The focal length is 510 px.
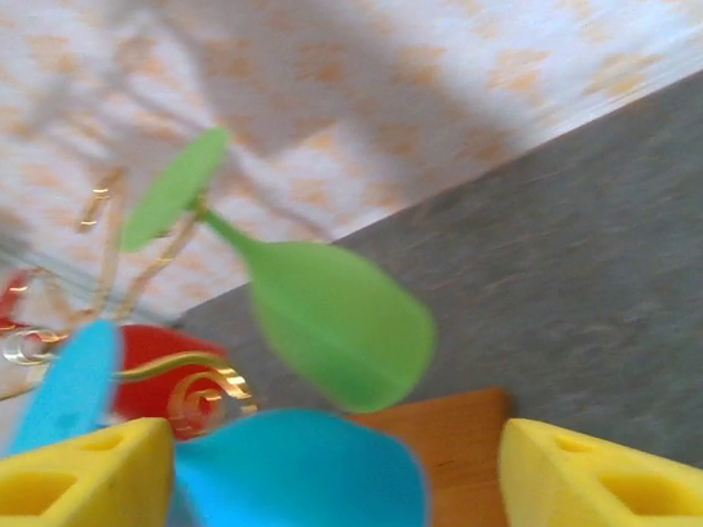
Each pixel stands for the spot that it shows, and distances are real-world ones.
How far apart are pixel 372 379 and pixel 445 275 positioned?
29.5cm

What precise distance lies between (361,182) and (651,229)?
32.4 cm

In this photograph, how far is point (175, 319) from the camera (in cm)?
98.8

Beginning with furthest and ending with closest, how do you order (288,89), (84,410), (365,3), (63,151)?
(63,151)
(288,89)
(365,3)
(84,410)

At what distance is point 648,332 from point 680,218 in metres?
0.100

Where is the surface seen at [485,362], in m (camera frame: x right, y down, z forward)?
(0.123, 0.091, 0.469)

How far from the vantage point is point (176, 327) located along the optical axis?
3.230 feet

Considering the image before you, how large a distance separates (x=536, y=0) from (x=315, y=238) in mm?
416

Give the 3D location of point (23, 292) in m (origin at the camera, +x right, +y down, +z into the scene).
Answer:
(-0.225, 0.020, 0.337)

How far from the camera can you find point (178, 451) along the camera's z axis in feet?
0.663

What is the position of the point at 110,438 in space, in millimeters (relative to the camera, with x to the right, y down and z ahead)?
(-39, 28, 81)

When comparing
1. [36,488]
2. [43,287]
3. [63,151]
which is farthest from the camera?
[43,287]

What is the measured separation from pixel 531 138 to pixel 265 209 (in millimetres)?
350

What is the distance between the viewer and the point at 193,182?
21.9cm

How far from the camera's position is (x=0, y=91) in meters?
0.557

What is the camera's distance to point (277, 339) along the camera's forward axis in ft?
0.903

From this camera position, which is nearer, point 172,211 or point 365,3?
point 172,211

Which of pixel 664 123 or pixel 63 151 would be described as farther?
pixel 63 151

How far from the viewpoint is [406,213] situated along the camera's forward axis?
2.134ft

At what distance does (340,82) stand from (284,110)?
0.074 m

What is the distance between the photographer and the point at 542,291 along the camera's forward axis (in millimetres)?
466

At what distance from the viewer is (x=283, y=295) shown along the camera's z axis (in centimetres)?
26.3

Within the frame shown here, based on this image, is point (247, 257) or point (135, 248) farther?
point (247, 257)
